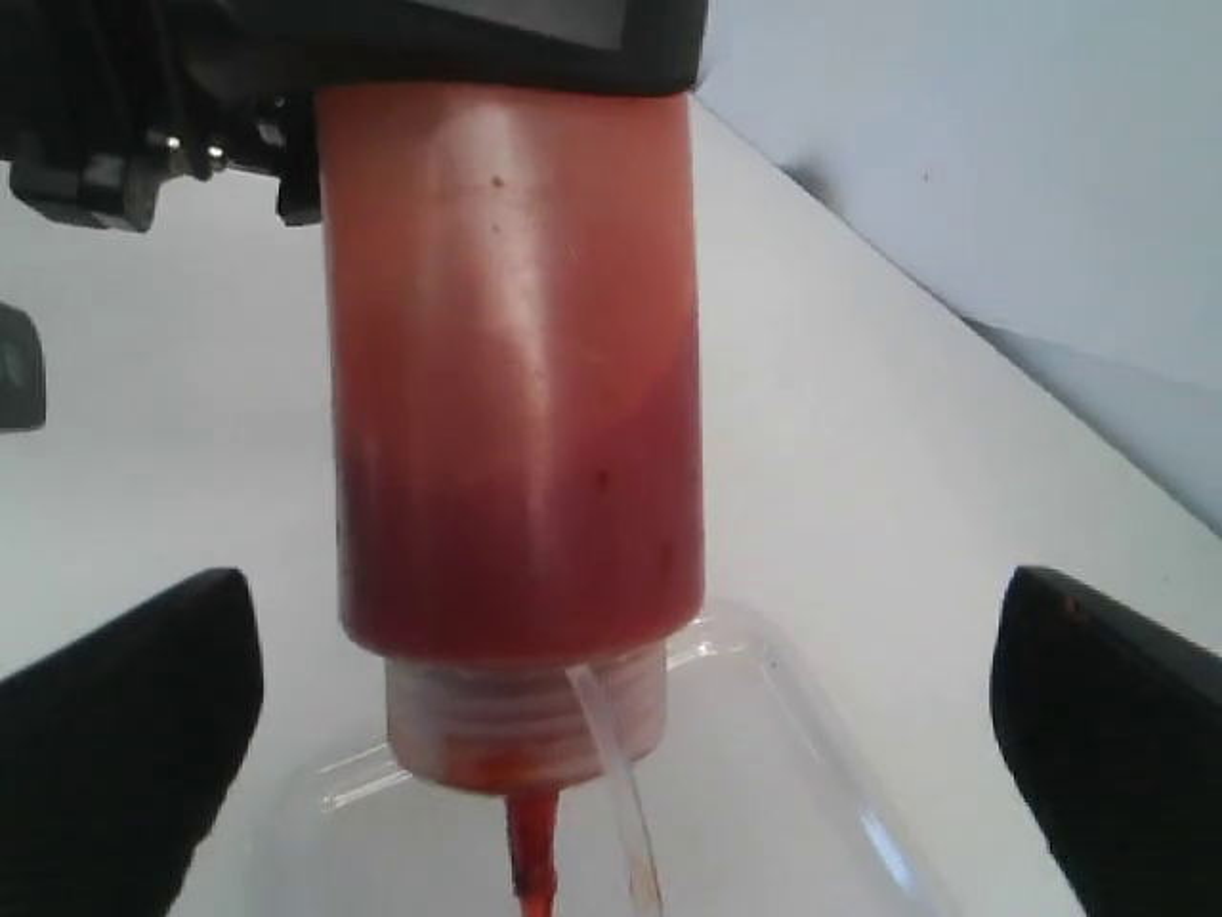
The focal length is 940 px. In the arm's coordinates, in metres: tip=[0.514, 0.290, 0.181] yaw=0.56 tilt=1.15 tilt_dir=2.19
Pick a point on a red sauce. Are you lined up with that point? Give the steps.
Red sauce: at (518, 545)
Spot straight below the gripper: (622, 683)
Error right in the image ≈ -0.009 m
Error up in the image ≈ 0.006 m
Image right, in the arm's axes = (cos(yaw), sin(yaw)) = (cos(0.56), sin(0.56)) = (0.847, 0.531)
Image up, in the arm's axes = (-sin(yaw), cos(yaw)) = (-0.531, 0.847)
Move = error right * image right + error up * image up = -0.009 * (0.847, 0.531) + 0.006 * (-0.531, 0.847) = (-0.011, 0.000) m
New position = tip + move = (0.514, 0.290) + (-0.011, 0.000) = (0.503, 0.290) m
Distance to move = sqrt((-0.011)^2 + 0.000^2) = 0.011 m
Lined up (within 0.02 m)? 0.011 < 0.02, so yes
